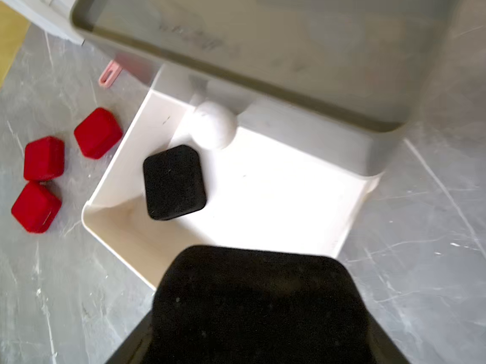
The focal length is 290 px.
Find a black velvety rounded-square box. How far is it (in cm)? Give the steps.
Pixel: (173, 173)
Opposite edges: (167, 149), (179, 216)
Size in pixels = sqrt((179 - 167)**2 + (216 - 149)**2) = 68 px
True size ~ 6.1 cm
Depth = focal length * true size / size in pixels = 290 * 6.1 / 68 = 26.0 cm
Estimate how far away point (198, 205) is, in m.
0.258
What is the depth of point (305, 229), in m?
0.243
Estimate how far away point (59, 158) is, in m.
0.445
